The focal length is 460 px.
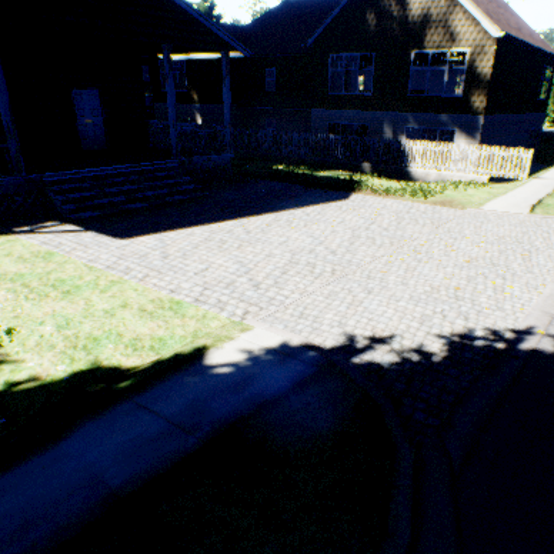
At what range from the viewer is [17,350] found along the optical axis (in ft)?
20.2

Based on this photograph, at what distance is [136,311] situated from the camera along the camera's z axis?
722 centimetres

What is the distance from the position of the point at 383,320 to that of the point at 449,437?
253 centimetres

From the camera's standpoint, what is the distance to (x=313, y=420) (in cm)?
452

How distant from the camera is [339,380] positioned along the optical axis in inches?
204

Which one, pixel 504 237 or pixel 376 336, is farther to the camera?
pixel 504 237

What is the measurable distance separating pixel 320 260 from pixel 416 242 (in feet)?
9.03

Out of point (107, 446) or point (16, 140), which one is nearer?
point (107, 446)

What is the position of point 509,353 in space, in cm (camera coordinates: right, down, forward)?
(311, 103, 584)

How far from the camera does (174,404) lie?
15.8 ft

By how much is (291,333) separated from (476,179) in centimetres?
1754

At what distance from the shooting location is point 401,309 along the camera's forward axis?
23.2ft

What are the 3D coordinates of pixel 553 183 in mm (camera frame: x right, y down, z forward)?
(11406, -3807, 18289)

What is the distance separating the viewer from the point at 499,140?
25.0m

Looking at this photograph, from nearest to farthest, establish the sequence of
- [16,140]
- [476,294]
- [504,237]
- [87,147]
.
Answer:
[476,294]
[504,237]
[16,140]
[87,147]

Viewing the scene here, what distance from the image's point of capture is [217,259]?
9.55 meters

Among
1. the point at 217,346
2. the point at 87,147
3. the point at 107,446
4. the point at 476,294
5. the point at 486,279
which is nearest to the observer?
the point at 107,446

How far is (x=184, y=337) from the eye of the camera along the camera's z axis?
640cm

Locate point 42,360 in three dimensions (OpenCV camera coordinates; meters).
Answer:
(-2.92, 1.07, 5.90)

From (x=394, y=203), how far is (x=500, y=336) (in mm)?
9156

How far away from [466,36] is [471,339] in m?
20.5

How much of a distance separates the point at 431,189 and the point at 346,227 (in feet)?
21.1

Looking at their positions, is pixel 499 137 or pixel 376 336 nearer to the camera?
pixel 376 336
